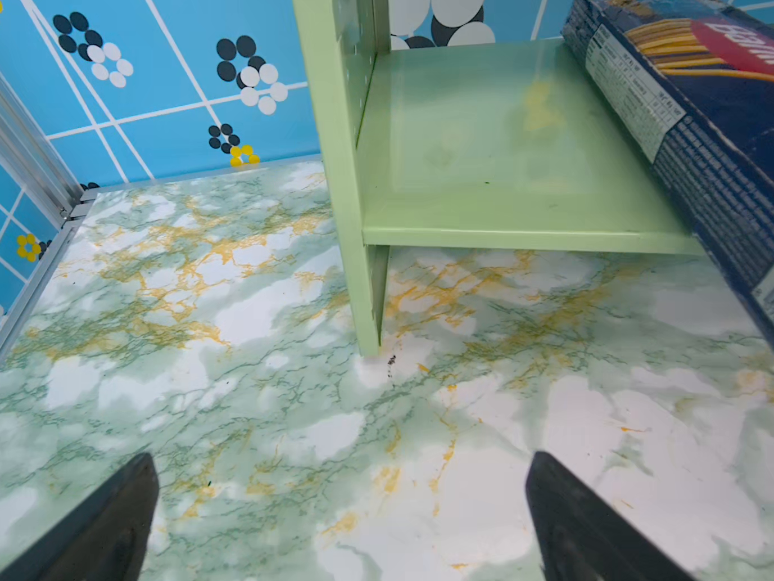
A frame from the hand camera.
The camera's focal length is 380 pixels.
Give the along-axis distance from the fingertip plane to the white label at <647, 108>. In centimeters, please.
12.3
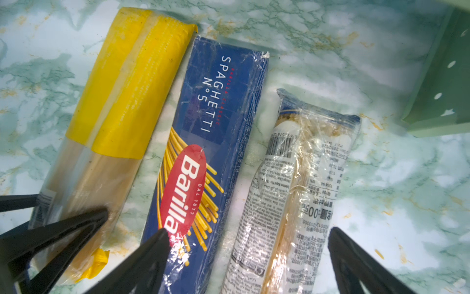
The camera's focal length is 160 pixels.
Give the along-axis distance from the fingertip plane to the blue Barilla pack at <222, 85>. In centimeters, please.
9.5
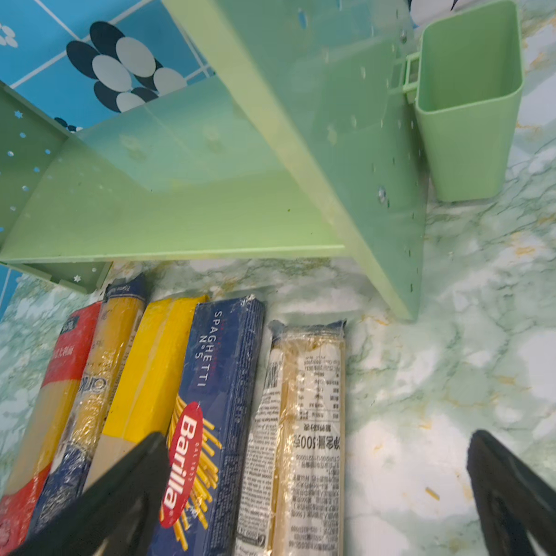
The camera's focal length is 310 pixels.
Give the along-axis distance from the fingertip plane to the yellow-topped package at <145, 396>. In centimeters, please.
16.2
